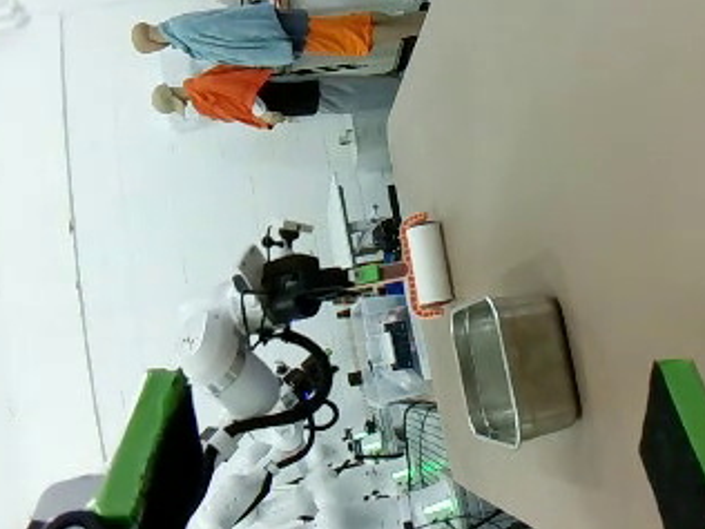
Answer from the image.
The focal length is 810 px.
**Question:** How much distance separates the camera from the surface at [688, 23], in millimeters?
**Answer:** Looks like 363 millimeters.

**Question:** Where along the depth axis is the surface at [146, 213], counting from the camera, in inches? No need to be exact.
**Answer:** Depth: 213 inches.

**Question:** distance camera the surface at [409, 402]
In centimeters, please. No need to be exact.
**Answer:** About 266 centimeters.

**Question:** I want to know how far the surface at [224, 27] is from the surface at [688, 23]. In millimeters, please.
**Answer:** That's roughly 4743 millimeters.

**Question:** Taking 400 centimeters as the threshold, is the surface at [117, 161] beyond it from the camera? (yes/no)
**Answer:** yes

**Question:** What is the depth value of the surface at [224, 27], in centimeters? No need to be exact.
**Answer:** Roughly 481 centimeters from the viewpoint.

